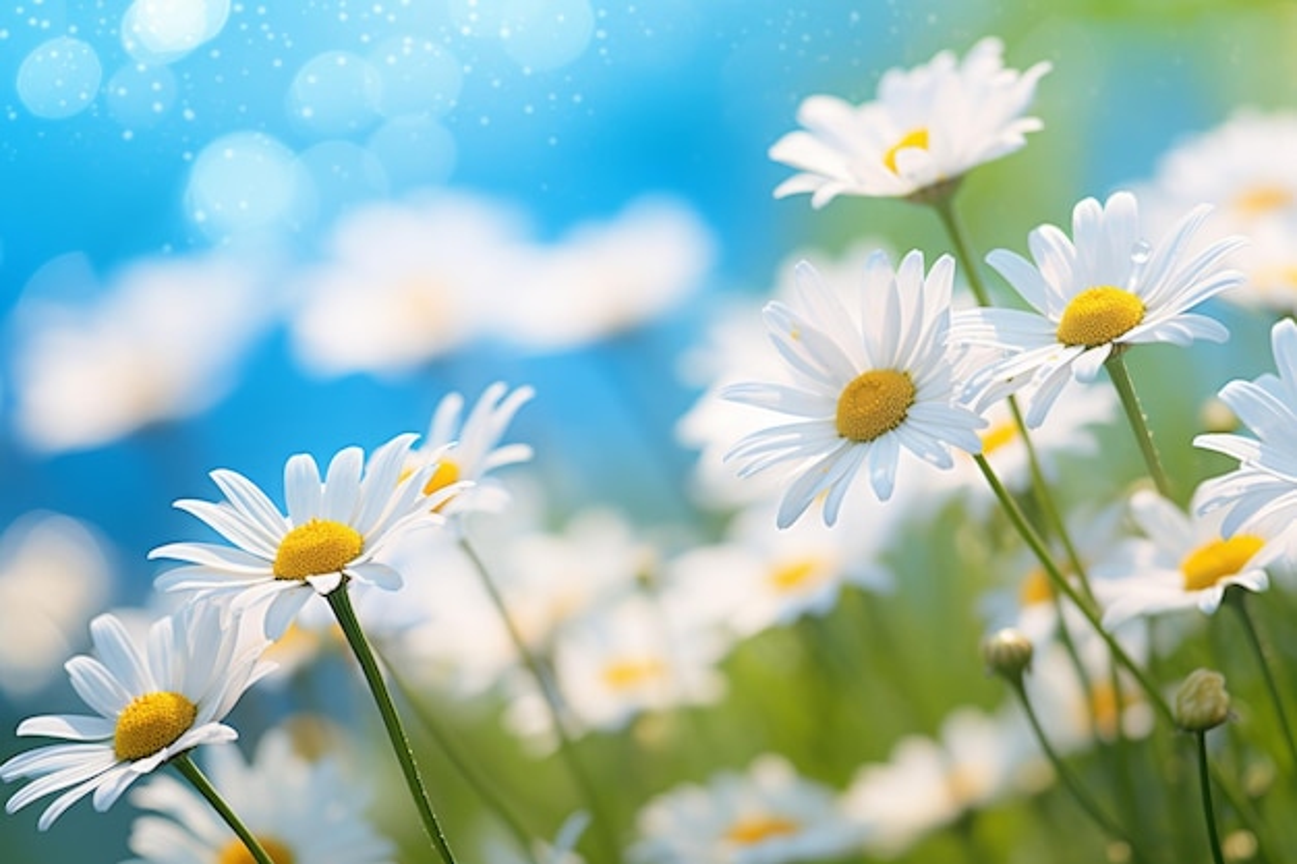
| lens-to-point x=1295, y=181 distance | 22.9 inches. |
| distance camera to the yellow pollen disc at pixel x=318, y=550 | 15.3 inches. |
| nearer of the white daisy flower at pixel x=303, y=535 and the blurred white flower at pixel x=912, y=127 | The white daisy flower. |
